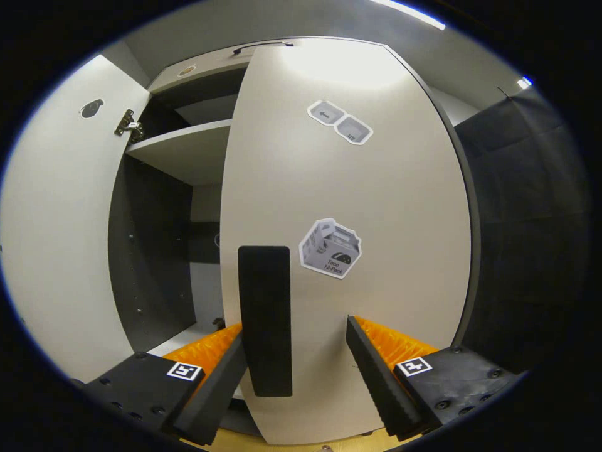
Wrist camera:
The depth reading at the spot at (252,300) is 115 mm.
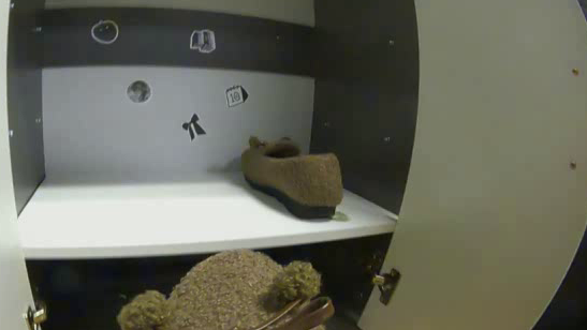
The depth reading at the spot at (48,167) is 470 mm.
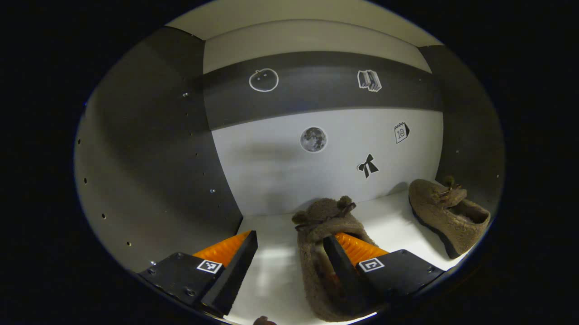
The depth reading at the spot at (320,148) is 217 mm.
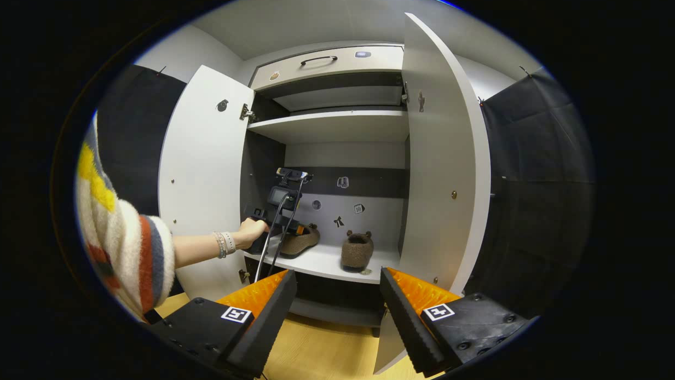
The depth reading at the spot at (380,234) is 657 mm.
